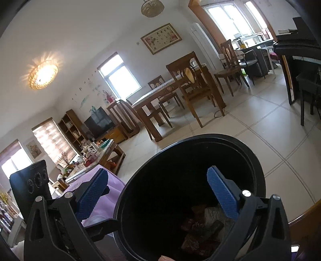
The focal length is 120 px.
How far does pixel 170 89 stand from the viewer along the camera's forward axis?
5.952ft

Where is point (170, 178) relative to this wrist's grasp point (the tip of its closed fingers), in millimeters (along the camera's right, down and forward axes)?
(31, 78, 177)

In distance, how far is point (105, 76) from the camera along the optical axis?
10.867 feet

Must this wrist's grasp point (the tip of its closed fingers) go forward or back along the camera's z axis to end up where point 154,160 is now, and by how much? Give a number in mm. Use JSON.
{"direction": "forward", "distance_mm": 173}

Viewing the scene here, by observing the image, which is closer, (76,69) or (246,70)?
(246,70)

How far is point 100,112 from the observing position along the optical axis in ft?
11.40

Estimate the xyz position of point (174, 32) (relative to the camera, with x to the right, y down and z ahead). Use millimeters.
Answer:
(470, -2876, 2580)

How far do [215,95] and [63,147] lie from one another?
482.6cm

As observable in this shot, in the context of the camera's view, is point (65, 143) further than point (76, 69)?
Yes

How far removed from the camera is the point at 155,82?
10.279ft

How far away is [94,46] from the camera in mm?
2795

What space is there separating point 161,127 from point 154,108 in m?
0.44

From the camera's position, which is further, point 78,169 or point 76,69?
point 76,69

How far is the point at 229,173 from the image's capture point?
8.36 inches

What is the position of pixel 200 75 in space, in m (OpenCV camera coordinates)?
(0.606, -0.836, 1.544)

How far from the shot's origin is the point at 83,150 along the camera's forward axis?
7.940ft

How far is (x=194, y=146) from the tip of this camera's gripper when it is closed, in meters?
0.17

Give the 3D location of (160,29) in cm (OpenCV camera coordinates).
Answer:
(6.5, -294.7, 257.2)

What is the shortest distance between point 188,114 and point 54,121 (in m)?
4.83

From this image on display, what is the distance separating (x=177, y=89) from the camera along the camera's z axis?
9.701 ft

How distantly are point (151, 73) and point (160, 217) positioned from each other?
3.48 metres

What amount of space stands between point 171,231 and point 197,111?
2.25 metres

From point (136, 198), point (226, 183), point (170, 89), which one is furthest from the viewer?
point (170, 89)

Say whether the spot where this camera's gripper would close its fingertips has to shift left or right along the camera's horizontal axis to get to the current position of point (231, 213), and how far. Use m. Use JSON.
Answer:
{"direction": "right", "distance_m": 0.048}

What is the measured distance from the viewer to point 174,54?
2889 millimetres

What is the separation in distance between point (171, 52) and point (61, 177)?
14.942 feet

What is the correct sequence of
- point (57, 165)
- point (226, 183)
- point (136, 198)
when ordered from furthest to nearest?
point (57, 165), point (136, 198), point (226, 183)
